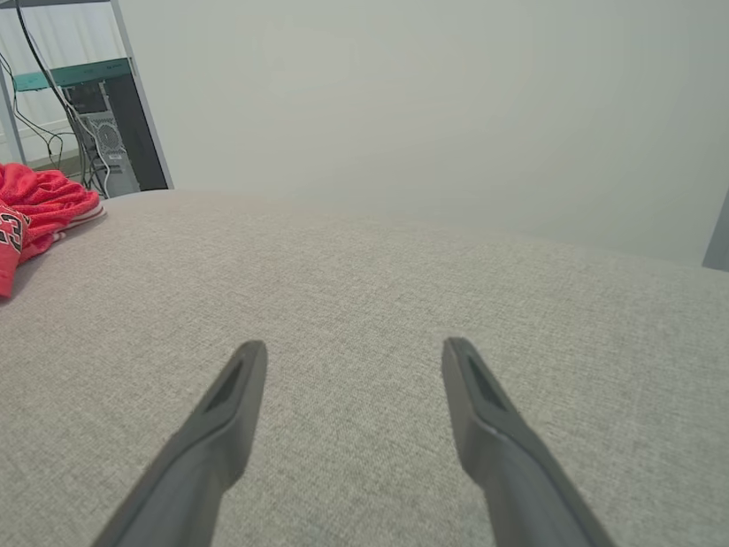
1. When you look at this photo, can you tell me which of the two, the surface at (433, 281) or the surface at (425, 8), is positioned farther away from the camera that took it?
The surface at (425, 8).
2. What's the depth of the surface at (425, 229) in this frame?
Around 33.9 centimeters.
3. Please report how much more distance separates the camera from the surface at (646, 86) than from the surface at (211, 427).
Around 36.8 centimeters.
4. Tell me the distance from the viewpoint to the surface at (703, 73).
Around 41.5 centimeters.
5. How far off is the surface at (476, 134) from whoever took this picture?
Around 55.4 centimeters.
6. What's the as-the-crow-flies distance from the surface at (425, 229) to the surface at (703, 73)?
Around 32.3 centimeters.
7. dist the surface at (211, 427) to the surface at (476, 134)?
Around 54.5 centimeters.
